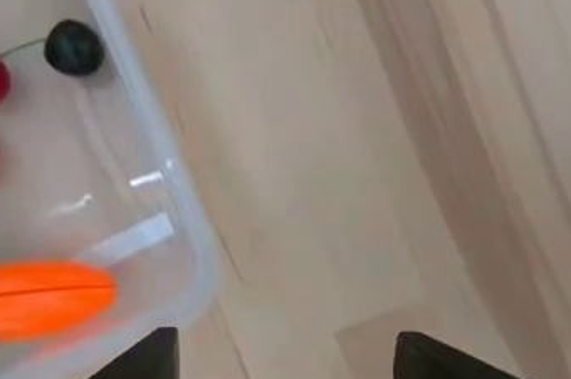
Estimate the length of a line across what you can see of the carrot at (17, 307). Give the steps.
True size ≈ 3.6 cm
Edge pixels: (14, 263), (21, 342)
Size in pixels = sqrt((21 - 14)^2 + (342 - 263)^2) = 79 px
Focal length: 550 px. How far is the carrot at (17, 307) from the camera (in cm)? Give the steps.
Distance = focal length * true size / size in pixels = 550 * 3.6 / 79 = 25.1 cm
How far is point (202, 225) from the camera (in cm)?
20.6
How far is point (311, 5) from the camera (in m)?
0.245
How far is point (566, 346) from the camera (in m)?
0.248
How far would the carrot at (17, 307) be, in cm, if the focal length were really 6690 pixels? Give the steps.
Distance = focal length * true size / size in pixels = 6690 * 3.6 / 79 = 304.9 cm
